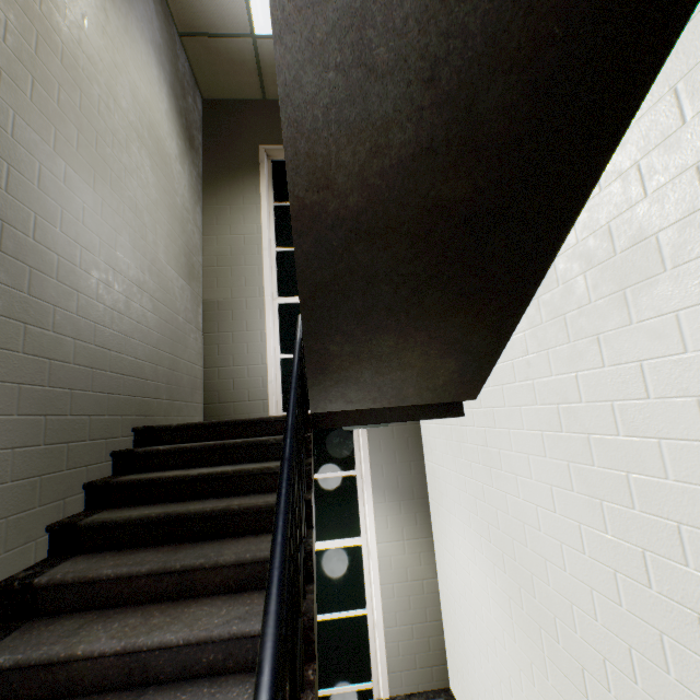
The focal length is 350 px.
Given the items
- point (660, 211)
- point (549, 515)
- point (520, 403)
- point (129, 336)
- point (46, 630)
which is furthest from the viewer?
point (129, 336)

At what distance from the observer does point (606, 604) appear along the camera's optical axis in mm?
1821

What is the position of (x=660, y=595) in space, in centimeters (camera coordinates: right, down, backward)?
(135, 107, -152)

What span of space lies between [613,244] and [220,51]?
5859mm

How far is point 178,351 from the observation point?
13.3 feet

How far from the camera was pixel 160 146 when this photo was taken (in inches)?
154

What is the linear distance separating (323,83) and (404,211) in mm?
636

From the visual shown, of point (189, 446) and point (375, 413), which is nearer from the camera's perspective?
point (189, 446)

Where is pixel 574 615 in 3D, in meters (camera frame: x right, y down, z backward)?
(1.33, 1.56, -2.06)

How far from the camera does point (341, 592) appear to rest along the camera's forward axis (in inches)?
184

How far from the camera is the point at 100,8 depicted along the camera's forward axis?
9.40ft

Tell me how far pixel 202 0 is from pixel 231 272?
10.8 ft

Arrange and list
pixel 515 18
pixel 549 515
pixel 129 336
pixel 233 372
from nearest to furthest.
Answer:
pixel 515 18, pixel 549 515, pixel 129 336, pixel 233 372

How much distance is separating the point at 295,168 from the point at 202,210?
452 cm

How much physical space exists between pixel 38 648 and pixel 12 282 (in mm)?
1716

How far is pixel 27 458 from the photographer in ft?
6.21

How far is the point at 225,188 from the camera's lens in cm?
543

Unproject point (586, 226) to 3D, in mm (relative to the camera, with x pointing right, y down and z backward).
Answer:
(1216, -632, -1798)

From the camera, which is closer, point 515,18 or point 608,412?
point 515,18

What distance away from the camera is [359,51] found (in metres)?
1.24

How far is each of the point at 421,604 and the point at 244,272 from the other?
5.15 metres

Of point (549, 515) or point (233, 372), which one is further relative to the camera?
point (233, 372)

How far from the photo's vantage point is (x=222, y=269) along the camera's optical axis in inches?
204
